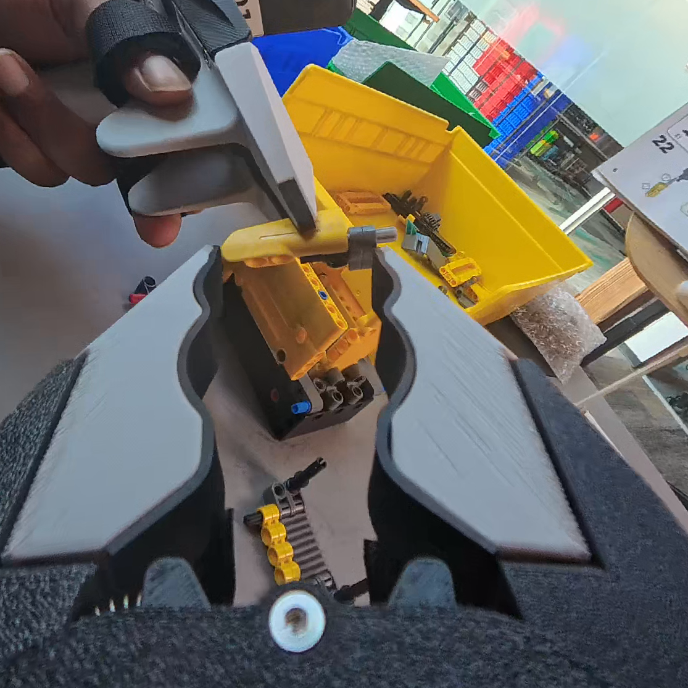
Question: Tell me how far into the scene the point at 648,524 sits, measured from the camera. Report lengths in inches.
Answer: approximately 2.8 inches

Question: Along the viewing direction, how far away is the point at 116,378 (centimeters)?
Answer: approximately 8.5 centimeters

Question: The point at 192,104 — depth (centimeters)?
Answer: approximately 15.5 centimeters

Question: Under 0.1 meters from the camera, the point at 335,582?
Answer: no

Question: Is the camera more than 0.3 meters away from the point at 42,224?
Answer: no

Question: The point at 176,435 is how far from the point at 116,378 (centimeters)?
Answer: approximately 1.9 centimeters

